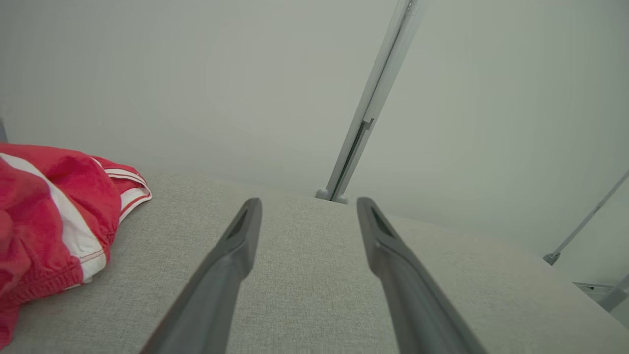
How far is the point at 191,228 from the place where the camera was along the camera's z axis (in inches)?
11.61

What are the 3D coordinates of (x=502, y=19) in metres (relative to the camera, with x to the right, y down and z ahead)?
(0.485, -0.434, 0.594)

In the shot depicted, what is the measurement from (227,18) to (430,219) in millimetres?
889

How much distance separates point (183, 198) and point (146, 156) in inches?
19.10

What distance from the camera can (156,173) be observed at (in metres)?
0.39

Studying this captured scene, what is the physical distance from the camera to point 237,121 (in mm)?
681

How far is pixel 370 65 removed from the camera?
642 mm

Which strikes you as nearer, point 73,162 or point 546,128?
point 73,162

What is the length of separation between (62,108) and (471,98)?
3.741 ft

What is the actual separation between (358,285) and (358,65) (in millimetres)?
568

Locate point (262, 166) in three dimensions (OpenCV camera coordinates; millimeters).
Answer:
(-164, -64, 757)

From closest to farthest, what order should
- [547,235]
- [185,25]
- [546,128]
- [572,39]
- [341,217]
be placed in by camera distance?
1. [341,217]
2. [185,25]
3. [572,39]
4. [546,128]
5. [547,235]

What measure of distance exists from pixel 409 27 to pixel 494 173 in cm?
56.5

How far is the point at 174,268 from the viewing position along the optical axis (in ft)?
0.78

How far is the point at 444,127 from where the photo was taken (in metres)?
0.73

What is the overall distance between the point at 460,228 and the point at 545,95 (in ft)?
1.68

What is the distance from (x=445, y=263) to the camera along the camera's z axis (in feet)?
1.30

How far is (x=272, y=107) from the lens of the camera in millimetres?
672

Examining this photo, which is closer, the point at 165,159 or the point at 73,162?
the point at 73,162

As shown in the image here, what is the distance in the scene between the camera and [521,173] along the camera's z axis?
824mm

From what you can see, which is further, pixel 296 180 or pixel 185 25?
pixel 296 180

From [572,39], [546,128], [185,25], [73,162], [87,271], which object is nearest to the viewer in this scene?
[87,271]

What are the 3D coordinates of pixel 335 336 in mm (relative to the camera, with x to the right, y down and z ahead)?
(20, 142, 227)
